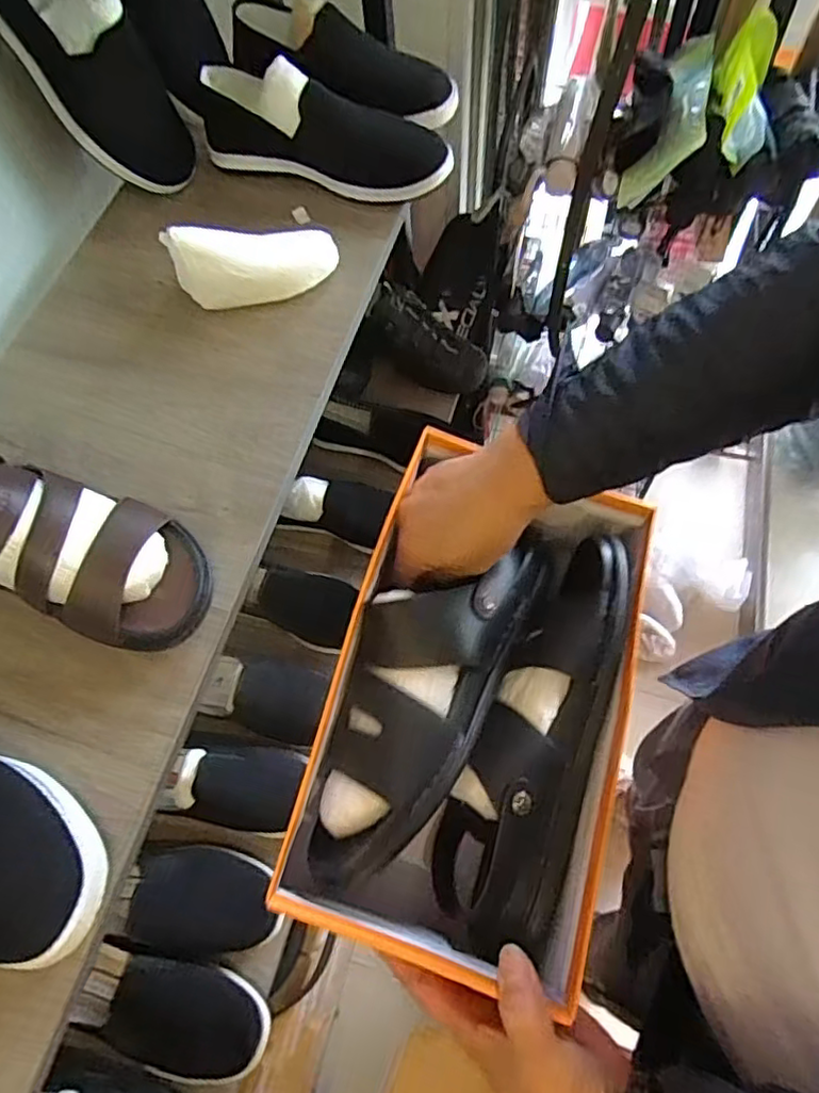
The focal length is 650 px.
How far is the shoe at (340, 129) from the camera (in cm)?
61.6
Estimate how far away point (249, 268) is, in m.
0.540
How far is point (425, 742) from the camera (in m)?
0.370
